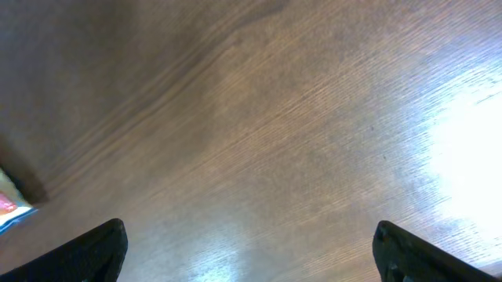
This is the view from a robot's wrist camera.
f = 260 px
**Question:** In which lateral direction, left or right, does the snack packet sit relative to the gripper? Tell me briefly.
**Answer:** I'd say left.

**Question:** How far should the end effector advance along its axis to be level with the snack packet? No need to be exact. Tell me briefly.
**Answer:** 18 cm or so.

